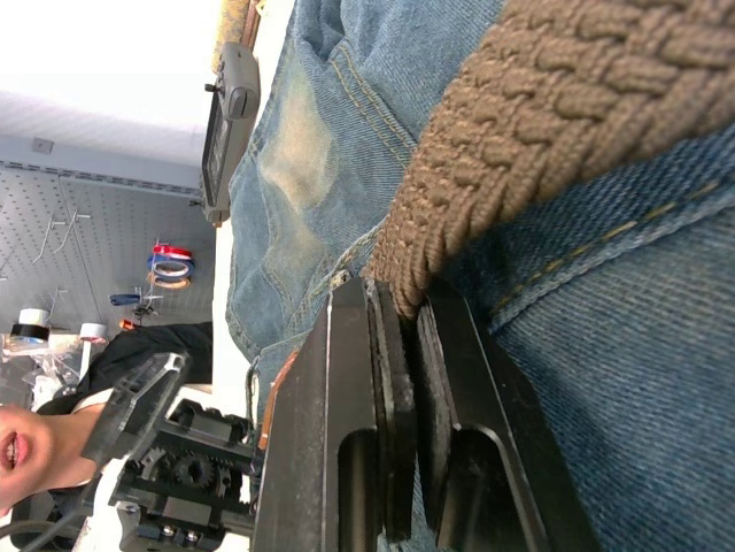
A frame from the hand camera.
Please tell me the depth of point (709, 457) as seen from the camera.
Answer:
Roughly 6.3 centimeters.
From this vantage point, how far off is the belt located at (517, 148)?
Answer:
Depth: 6.1 centimeters.
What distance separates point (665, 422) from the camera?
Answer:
It's roughly 6.8 centimeters from the lens.
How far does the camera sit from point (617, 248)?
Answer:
It's 7.4 centimeters away.
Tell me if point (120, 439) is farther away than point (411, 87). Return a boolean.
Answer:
true
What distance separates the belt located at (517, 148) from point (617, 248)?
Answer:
Just about 2.8 centimeters.
